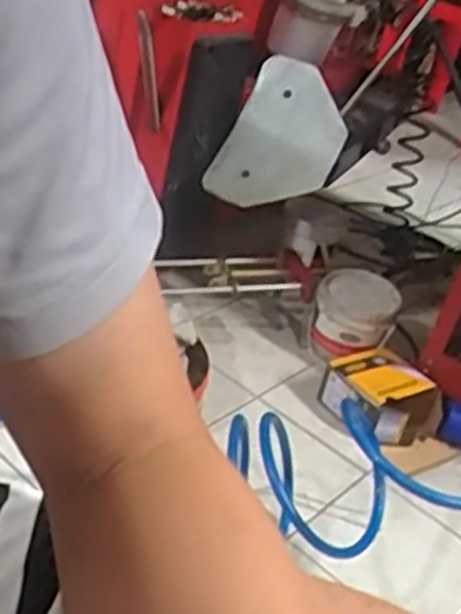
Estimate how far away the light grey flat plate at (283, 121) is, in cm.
121.2
